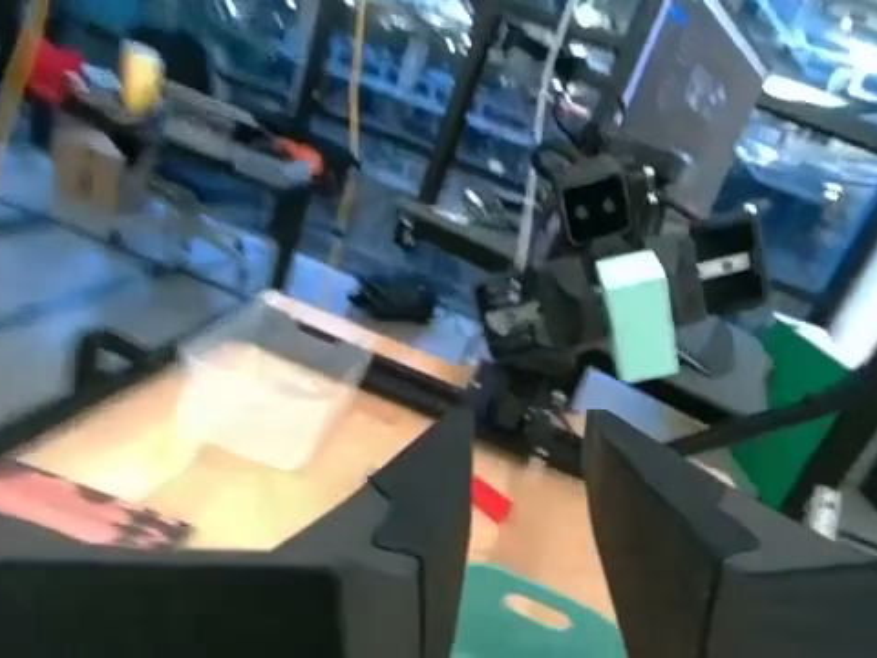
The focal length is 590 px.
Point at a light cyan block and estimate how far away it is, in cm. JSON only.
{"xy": [634, 276], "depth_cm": 32.9}
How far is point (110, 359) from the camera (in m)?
0.61
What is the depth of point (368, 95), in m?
3.42
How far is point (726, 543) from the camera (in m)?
0.06
